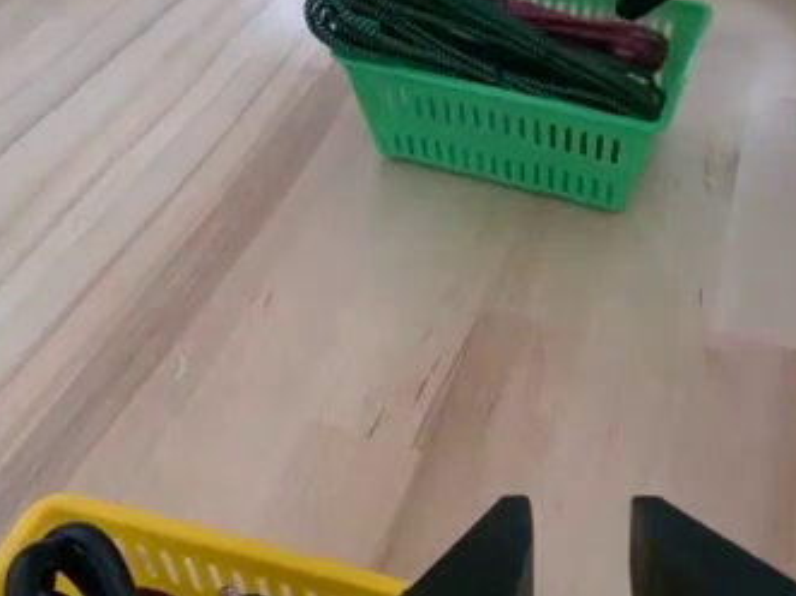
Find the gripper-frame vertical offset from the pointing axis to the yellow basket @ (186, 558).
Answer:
2.1 inches down
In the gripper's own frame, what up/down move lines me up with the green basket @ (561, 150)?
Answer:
1.7 inches up
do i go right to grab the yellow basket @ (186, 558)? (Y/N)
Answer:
N
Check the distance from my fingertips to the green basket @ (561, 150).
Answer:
10.7 inches
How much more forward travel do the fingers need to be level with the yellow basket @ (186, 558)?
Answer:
3.1 inches
